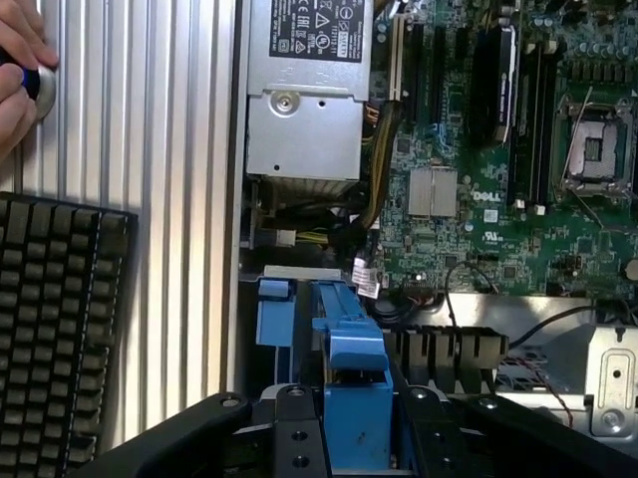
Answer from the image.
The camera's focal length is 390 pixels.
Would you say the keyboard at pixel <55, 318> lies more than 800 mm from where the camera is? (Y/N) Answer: N
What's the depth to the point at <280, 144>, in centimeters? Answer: 21.6 cm
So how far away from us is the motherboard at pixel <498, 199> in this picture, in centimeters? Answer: 37.2 cm
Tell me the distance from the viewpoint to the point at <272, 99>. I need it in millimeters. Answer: 214 mm
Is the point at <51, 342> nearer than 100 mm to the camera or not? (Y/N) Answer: N
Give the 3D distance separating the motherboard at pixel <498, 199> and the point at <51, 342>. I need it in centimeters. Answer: 43.4 cm
